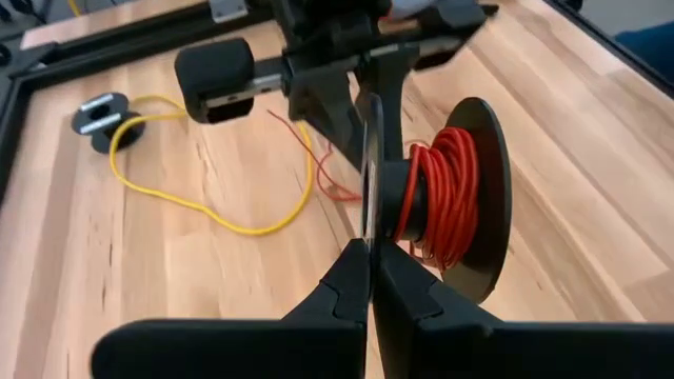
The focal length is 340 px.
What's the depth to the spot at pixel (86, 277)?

Approximately 32.0 cm.

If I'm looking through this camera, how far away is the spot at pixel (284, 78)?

Estimated at 19.2 cm.

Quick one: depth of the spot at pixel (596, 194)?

That's 30.9 cm.

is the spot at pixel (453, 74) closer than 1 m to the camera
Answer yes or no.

Yes

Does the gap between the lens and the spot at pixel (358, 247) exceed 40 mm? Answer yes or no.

Yes

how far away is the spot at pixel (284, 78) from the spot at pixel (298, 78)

That's roughly 1.2 cm.

